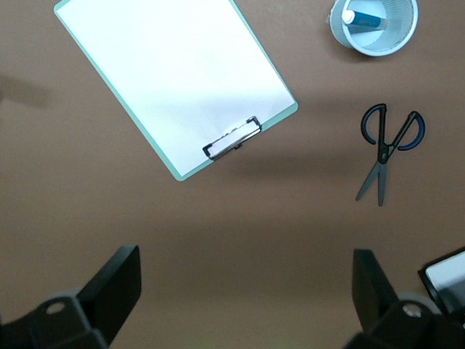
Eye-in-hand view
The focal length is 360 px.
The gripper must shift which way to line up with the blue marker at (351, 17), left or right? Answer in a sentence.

For the blue marker at (351, 17), it's right.

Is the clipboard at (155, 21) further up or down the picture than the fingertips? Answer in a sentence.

The clipboard at (155, 21) is further up in the picture.

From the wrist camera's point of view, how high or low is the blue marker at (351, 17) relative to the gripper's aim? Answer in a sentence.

You need 15.2 cm up.

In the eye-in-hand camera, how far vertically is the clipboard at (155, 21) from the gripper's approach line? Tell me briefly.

Roughly 16.6 cm up.

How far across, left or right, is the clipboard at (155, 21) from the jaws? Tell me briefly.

Something like 15.3 cm to the left.

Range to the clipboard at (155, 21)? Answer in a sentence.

It's roughly 51.2 cm from the lens.

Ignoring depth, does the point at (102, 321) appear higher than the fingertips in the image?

No.

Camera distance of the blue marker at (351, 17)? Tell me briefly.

Somewhere near 40.3 cm.

